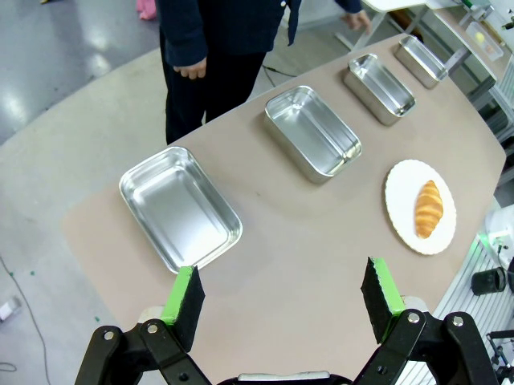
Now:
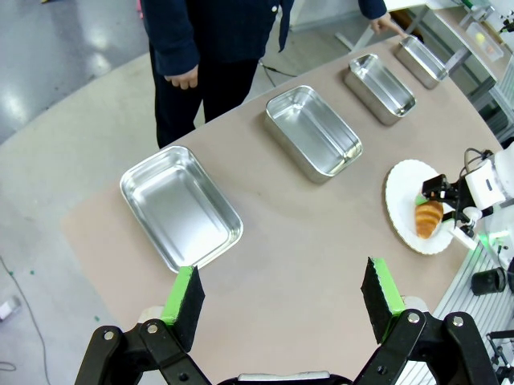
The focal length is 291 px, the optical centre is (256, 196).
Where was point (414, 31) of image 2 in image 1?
[413, 31]
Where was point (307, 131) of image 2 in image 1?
[306, 131]
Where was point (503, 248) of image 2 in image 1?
[503, 247]
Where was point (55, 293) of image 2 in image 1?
[56, 294]
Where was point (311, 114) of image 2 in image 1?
[310, 114]
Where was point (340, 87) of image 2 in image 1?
[340, 87]
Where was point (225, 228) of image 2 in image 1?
[224, 229]
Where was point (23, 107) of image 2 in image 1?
[23, 108]
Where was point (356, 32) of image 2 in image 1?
[355, 32]
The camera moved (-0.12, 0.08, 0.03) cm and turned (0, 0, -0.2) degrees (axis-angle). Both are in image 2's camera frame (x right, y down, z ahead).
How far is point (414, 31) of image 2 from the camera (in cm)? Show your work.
In image 1: (413, 31)
Lens distortion: too large to triangulate
Estimated depth ≈ 227.6 cm
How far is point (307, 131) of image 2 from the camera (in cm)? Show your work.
In image 1: (306, 131)
Lens distortion: small
With the camera's turn undone = (306, 131) rotated by (0, 0, 0.2) degrees = (306, 131)
Shift in x = 306 − 307 = -1 px, too small to triangulate
Estimated depth ≈ 57.5 cm
